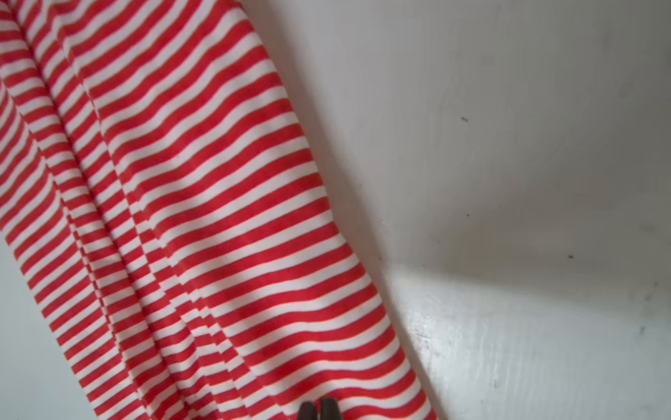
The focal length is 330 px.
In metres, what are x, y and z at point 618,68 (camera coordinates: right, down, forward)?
(0.085, -0.040, 0.108)

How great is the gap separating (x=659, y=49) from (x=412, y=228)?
0.282 feet

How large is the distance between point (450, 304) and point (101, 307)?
171mm

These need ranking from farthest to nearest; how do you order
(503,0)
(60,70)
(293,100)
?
(60,70) > (293,100) > (503,0)

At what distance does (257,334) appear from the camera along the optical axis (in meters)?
0.141

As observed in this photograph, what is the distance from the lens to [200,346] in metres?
0.161

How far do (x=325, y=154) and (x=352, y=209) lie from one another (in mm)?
23

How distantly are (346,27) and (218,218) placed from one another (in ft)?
0.279

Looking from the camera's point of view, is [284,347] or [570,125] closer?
[570,125]

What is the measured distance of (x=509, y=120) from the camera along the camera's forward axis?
117mm

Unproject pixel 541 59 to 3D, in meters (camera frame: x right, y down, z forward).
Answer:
(0.065, -0.045, 0.113)

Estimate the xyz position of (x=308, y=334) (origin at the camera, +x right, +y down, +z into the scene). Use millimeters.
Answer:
(-12, 50, 138)

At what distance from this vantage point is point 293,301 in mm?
135

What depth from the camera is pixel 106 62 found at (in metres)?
0.139

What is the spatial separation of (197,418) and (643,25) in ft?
0.789

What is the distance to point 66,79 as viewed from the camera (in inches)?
6.05

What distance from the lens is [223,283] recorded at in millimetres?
139

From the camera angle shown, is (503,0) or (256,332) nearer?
(503,0)

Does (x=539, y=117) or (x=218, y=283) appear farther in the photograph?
(x=218, y=283)

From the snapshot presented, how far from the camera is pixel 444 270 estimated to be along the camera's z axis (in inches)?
5.15

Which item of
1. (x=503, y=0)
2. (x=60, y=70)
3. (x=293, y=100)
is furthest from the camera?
(x=60, y=70)

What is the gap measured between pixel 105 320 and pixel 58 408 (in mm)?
108

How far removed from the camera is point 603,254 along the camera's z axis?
116 millimetres
